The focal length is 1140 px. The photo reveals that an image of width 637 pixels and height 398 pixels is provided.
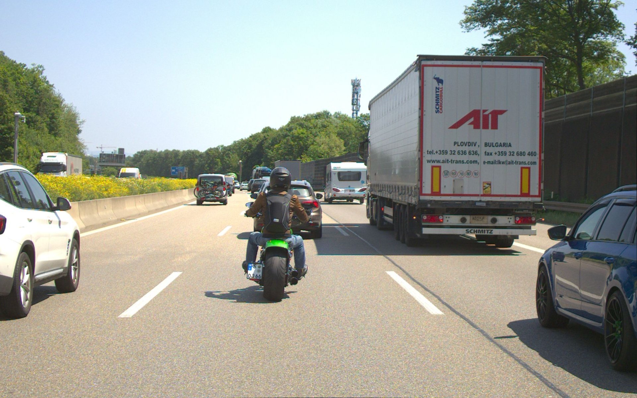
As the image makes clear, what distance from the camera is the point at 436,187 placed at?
22.5m

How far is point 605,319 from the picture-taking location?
31.9 feet

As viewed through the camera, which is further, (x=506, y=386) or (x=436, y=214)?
(x=436, y=214)

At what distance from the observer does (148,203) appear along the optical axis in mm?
48919

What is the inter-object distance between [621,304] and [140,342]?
4.37 meters

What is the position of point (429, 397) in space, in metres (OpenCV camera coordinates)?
(0.81, 1.43, 8.08)

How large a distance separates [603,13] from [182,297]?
6805 cm

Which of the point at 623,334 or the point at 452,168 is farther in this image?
the point at 452,168

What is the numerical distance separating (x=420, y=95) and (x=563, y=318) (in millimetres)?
13822

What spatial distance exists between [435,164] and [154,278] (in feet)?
23.8

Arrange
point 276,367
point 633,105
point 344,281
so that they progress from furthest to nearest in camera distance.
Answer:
point 633,105
point 344,281
point 276,367

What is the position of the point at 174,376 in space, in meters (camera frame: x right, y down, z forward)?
(-1.09, 1.38, 8.69)

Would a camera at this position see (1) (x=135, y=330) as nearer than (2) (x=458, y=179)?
Yes

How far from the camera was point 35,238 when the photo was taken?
12275 millimetres

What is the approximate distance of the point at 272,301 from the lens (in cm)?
1331

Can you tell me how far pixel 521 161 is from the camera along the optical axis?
2265cm

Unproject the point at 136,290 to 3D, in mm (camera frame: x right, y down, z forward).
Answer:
(-2452, 1290, 15458)

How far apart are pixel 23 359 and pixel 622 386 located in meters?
4.84

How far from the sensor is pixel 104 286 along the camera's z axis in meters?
15.9

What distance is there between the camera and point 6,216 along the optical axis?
1151 cm

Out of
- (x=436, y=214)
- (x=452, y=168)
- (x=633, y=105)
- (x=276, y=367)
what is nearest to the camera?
(x=276, y=367)

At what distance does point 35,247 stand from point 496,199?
12396 millimetres

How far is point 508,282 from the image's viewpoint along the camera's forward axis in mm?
17182
